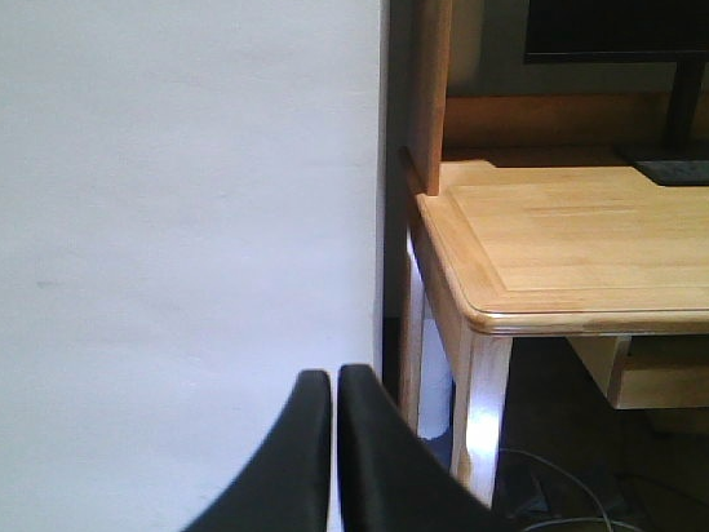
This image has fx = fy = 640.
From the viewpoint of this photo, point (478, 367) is 61 cm away.
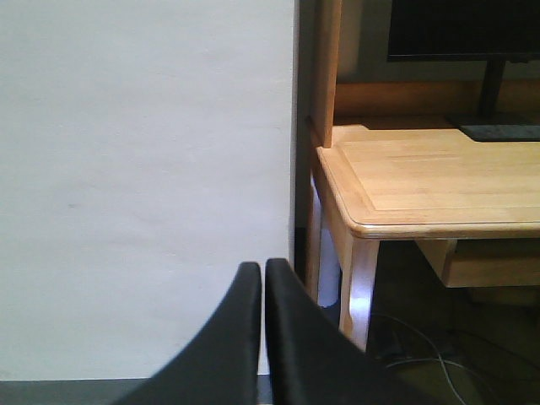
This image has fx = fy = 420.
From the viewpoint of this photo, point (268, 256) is 92 cm away.
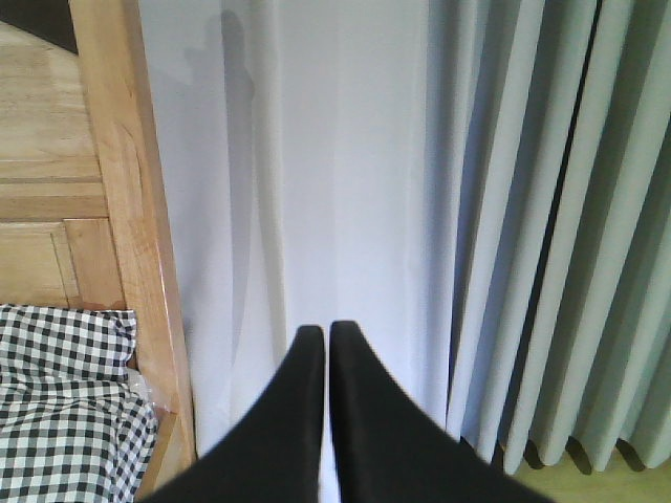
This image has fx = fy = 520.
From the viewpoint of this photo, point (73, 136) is 67 cm away.
